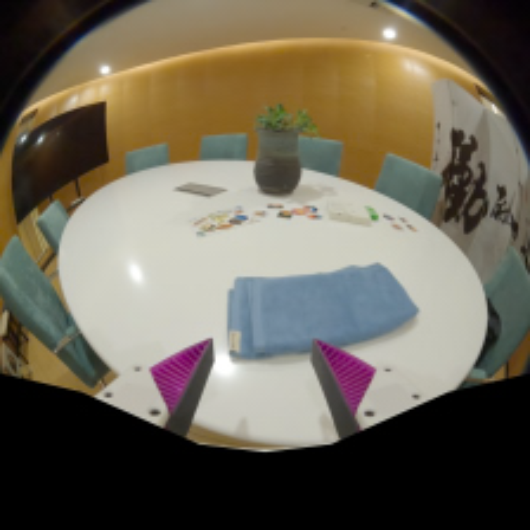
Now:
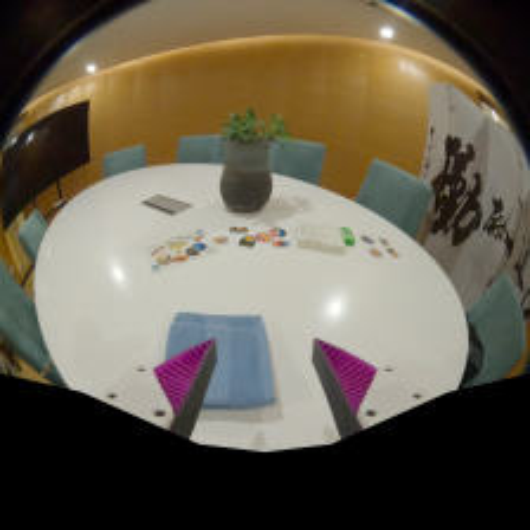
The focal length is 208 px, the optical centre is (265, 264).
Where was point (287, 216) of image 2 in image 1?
[316, 198]
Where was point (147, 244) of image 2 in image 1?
[188, 218]
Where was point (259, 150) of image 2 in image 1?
[290, 138]
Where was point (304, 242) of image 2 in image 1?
[335, 215]
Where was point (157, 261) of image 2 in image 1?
[201, 229]
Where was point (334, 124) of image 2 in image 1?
[348, 123]
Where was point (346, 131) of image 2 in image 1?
[360, 130]
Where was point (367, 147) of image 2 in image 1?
[381, 145]
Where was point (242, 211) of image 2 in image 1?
[275, 193]
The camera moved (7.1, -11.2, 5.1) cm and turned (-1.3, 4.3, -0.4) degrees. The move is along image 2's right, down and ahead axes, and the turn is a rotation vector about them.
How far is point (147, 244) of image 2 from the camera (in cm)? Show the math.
Same point in image 1: (188, 218)
Lens distortion: too large to triangulate
Estimated depth ≈ 59.5 cm
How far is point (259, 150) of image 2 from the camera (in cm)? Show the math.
Same point in image 1: (290, 138)
Lens distortion: too large to triangulate
Estimated depth ≈ 62.5 cm
